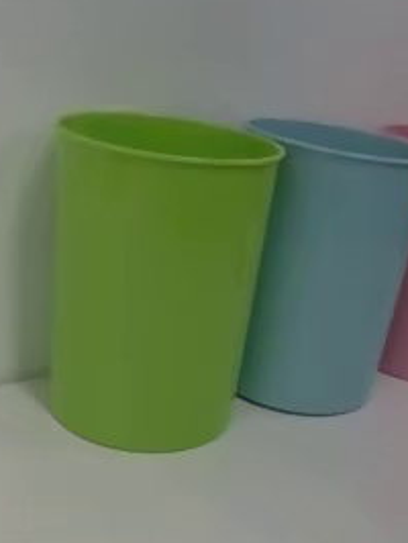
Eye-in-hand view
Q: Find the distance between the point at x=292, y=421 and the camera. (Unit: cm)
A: 63.8cm
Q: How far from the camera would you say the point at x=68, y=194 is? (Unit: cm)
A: 53.4cm
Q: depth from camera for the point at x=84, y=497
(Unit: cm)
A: 50.4cm
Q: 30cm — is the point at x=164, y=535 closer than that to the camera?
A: No
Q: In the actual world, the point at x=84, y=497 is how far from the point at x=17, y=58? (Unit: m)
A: 0.294m
